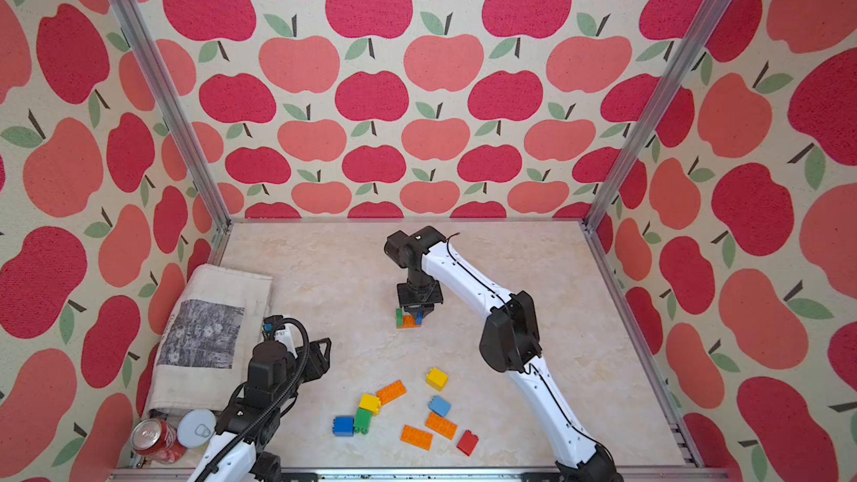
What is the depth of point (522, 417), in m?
0.845
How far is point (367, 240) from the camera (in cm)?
119.1
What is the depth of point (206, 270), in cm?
99.0
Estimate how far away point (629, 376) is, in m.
0.908
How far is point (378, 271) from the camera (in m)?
1.114
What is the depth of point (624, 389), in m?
0.885
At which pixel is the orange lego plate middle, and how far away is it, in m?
(435, 422), 0.834 m
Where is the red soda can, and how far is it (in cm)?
(165, 439), 73.0 cm
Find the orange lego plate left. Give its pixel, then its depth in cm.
(394, 392), 88.0 cm
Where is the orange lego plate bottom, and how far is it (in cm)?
(417, 439), 81.2 cm
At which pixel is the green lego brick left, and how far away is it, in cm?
(362, 417), 83.2 cm
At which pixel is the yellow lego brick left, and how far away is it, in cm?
(372, 403), 84.4 cm
